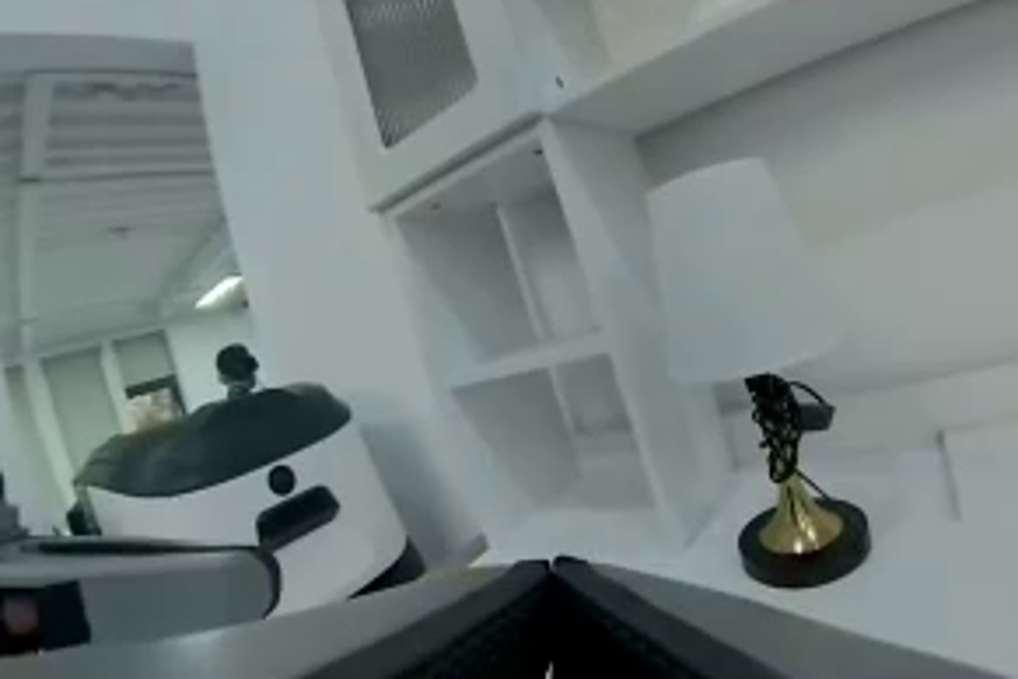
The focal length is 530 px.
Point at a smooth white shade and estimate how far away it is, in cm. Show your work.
Position in the image: (739, 281)
Edges: (719, 164), (761, 374)
Span in pixels = sqrt((761 - 719)**2 + (374 - 164)**2) = 214 px
Real span ~ 17.3 cm
Distance from the camera = focal length * real span / span in pixels = 530 * 17.3 / 214 = 42.8 cm
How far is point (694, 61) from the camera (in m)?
0.495
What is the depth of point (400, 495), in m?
1.271
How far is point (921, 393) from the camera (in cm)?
57.9
